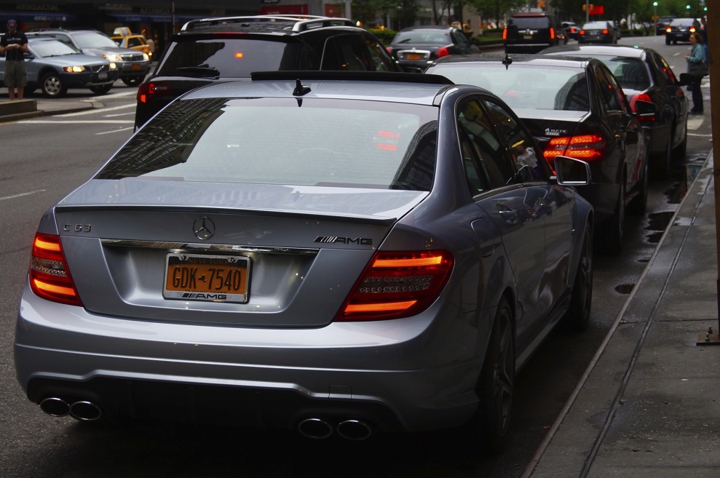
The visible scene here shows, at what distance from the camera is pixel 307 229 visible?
14.2 feet

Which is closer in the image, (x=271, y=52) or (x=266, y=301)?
(x=266, y=301)

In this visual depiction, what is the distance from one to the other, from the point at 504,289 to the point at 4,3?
59.7 meters

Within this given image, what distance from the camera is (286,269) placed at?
436 centimetres

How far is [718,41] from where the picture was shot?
21.1 feet

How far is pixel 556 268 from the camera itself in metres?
6.23

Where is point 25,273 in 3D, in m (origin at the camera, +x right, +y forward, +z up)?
(-2.44, 8.95, -0.25)

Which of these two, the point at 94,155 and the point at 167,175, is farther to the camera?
the point at 94,155

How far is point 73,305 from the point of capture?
4602 millimetres

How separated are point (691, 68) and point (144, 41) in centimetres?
2979

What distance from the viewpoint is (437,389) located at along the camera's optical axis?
14.5 ft

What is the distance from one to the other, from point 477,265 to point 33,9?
204ft

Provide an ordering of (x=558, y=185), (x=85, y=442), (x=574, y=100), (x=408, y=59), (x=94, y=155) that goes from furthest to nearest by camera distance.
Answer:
(x=408, y=59) > (x=94, y=155) > (x=574, y=100) > (x=558, y=185) > (x=85, y=442)

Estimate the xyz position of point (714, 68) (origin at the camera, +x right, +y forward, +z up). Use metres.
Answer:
(1.88, 6.50, 0.91)

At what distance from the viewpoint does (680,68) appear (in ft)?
143

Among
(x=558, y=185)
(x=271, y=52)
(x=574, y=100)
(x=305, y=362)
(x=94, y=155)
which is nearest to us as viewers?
(x=305, y=362)

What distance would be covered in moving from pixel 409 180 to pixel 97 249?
1.22 metres

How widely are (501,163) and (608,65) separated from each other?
953 cm

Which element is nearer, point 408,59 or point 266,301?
point 266,301

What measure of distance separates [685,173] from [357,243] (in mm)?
11940

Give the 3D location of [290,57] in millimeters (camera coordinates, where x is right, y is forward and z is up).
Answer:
(-719, 12597, 1864)

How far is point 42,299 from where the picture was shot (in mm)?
4692

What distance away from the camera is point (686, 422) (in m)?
5.15
